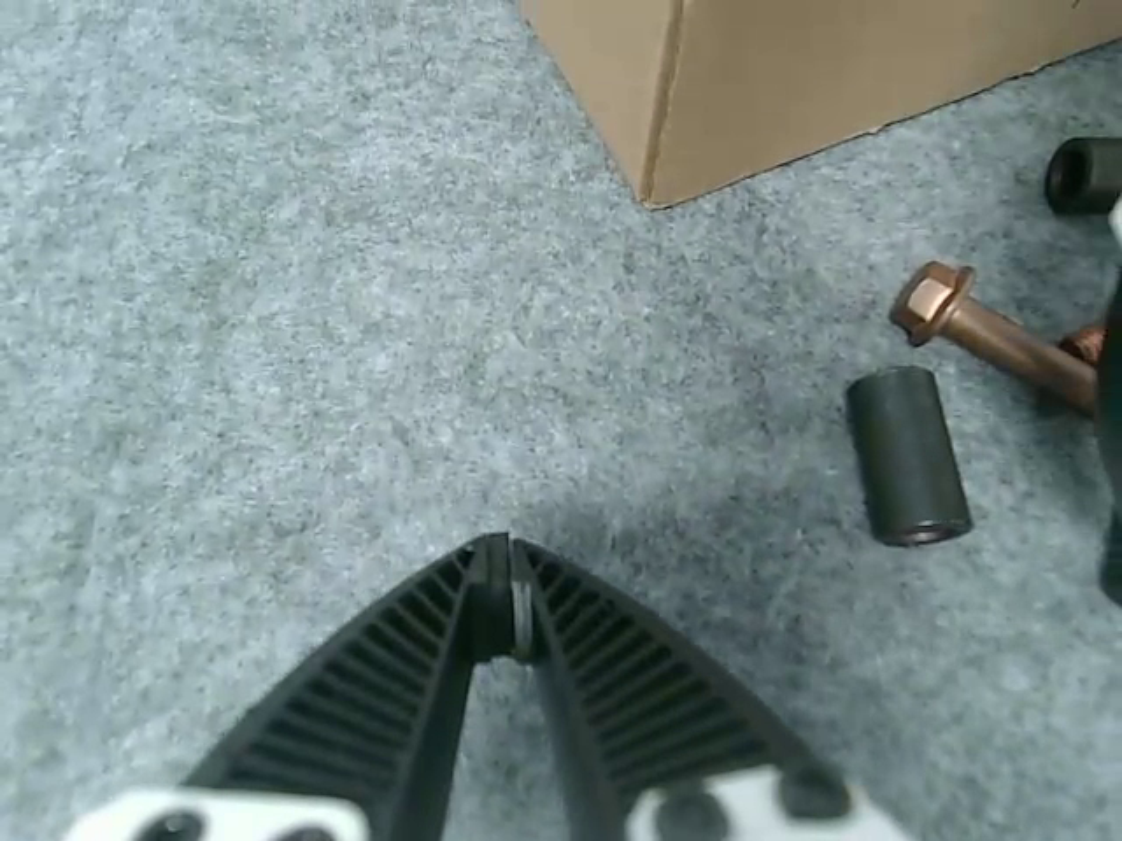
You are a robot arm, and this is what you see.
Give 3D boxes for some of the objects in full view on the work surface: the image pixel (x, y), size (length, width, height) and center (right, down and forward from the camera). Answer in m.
1. black cylinder: [910, 475]; [0.035, 0.017, 0.016]; [0.070, 0.009, 0.167] m
2. copper bolt: [937, 300]; [0.047, 0.015, 0.016]; [0.097, -0.017, 0.178] m

